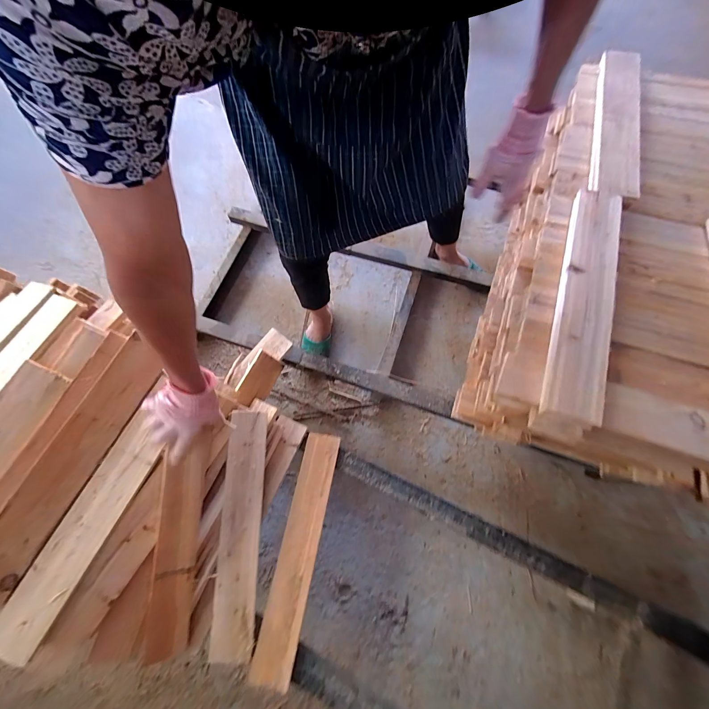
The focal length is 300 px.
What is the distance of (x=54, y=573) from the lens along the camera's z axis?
0.519 meters

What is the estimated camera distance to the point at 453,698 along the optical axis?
698 mm

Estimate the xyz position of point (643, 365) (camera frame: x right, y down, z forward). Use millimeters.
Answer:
(531, 21, 557)

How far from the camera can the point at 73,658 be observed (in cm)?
54.8

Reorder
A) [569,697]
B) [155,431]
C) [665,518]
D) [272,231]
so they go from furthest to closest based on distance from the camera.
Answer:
[665,518] → [569,697] → [272,231] → [155,431]

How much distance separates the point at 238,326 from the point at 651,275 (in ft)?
3.594

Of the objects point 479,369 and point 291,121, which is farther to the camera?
point 479,369

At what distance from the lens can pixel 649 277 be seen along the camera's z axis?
57.9 cm

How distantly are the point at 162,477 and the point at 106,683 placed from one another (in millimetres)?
625

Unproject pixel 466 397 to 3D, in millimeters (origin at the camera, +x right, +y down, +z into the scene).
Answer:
(278, 107, 753)

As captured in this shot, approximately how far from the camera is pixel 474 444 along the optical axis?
0.906m

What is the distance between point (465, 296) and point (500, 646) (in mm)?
985

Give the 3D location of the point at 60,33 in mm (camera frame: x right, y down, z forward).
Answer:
(-148, -161, 152)

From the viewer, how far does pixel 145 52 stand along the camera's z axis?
17.0cm

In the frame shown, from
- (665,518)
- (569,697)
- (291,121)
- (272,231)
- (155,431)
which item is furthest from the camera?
(665,518)

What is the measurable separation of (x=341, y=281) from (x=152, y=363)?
697 mm

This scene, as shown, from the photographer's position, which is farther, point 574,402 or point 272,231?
point 272,231

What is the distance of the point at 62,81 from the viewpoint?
0.172m

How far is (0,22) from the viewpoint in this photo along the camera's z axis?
148 millimetres

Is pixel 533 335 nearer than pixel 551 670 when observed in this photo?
Yes

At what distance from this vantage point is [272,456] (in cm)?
74.1

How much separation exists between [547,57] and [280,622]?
103.0cm

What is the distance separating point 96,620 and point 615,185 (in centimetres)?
130.9
